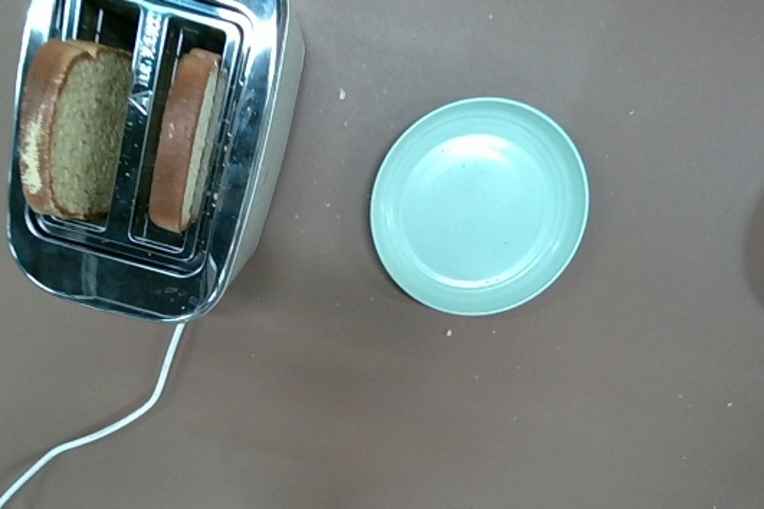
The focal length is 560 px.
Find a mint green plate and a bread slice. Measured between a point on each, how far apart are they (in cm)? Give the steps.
Mint green plate: at (481, 189), depth ≈ 52.0 cm
Bread slice: at (78, 82), depth ≈ 31.2 cm
Difference across the image ≈ 28.7 cm
Depth difference = 52.0 - 31.2 = 20.8 cm
Distance = √(difference across the image² + depth difference²) = √(28.7² + 20.8²) = 35.4 cm
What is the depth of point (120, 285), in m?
0.373
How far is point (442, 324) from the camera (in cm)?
56.7
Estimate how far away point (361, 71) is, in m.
0.499
